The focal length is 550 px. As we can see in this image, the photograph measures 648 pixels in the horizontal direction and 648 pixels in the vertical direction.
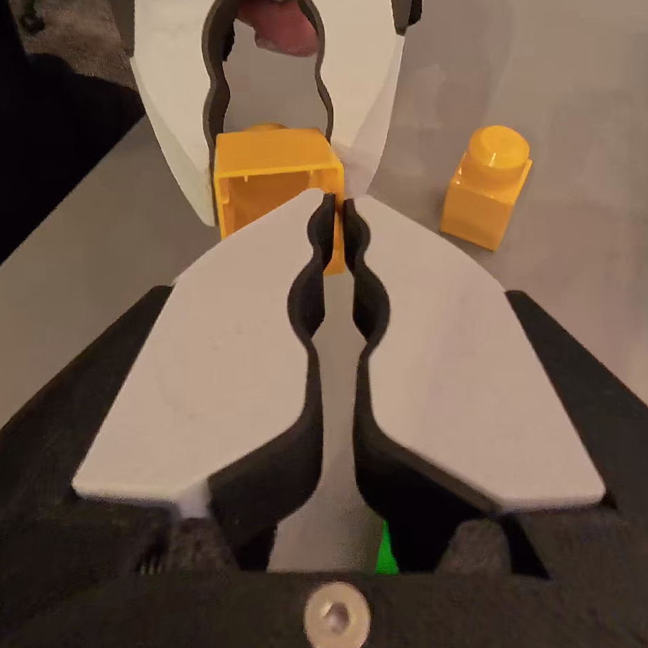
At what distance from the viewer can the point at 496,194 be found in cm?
24.6

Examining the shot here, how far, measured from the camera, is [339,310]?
0.875 feet

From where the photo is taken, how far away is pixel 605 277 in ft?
0.879

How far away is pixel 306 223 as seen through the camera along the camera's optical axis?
0.112m

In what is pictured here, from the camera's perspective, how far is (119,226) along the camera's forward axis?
294 millimetres

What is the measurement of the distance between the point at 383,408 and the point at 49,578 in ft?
0.136

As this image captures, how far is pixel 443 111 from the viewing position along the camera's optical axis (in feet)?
1.063

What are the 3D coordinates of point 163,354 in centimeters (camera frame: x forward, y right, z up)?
(8.5, -2.4, -0.3)

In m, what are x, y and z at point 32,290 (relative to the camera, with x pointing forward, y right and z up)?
(0.278, -0.143, 0.020)

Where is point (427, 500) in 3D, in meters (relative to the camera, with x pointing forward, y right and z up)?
(0.073, 0.013, -0.021)

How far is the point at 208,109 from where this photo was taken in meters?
0.156

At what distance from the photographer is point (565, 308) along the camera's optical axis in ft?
0.859

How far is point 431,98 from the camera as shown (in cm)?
32.9
